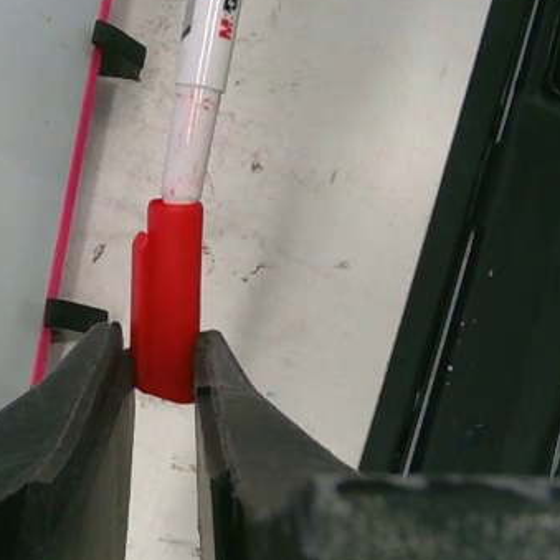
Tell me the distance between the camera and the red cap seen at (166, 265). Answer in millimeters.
135 mm
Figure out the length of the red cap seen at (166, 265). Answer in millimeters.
37 mm
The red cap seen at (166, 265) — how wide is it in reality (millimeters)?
13 mm
